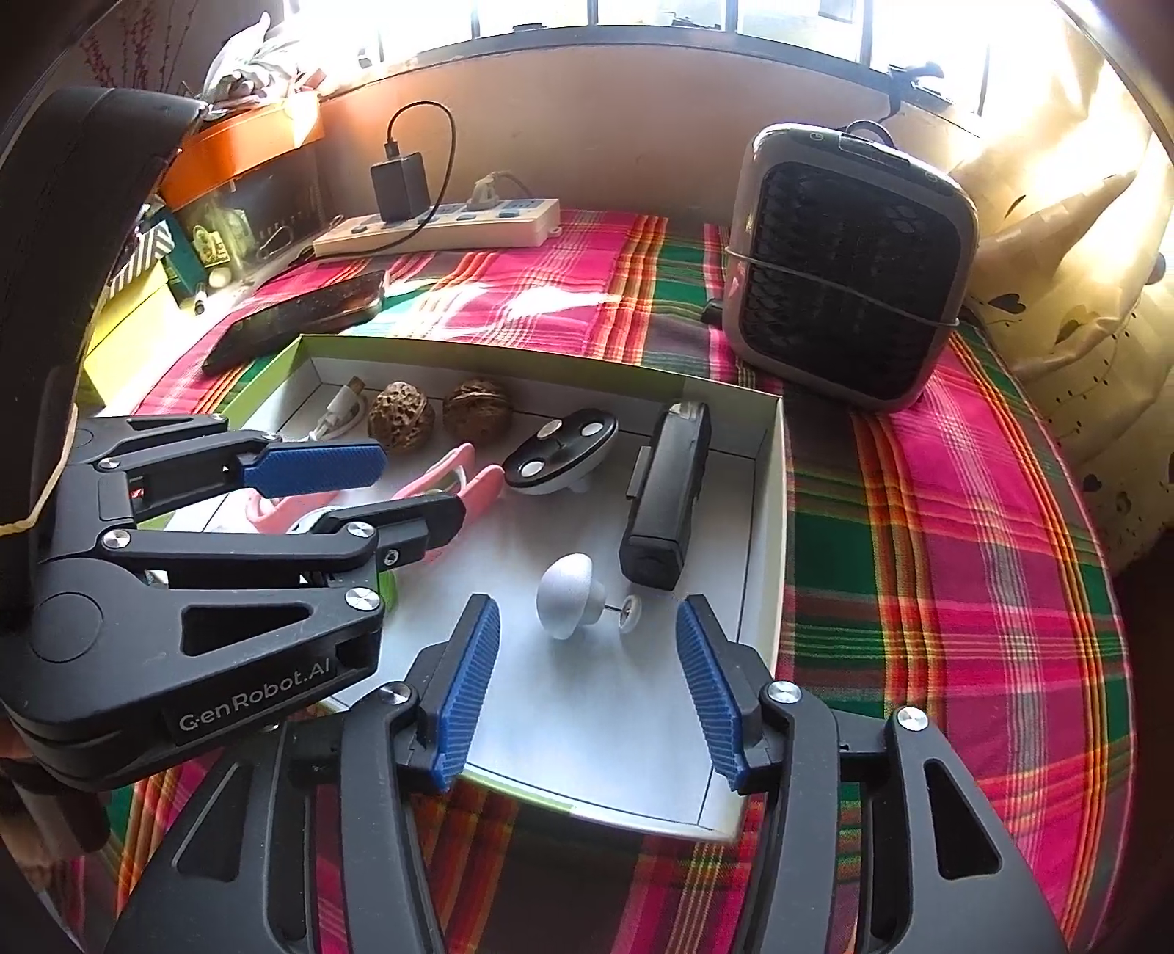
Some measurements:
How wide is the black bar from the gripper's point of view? 0.018 meters.
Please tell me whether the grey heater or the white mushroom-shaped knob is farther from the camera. The grey heater.
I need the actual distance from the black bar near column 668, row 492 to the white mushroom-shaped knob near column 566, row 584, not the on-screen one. 0.043 meters.
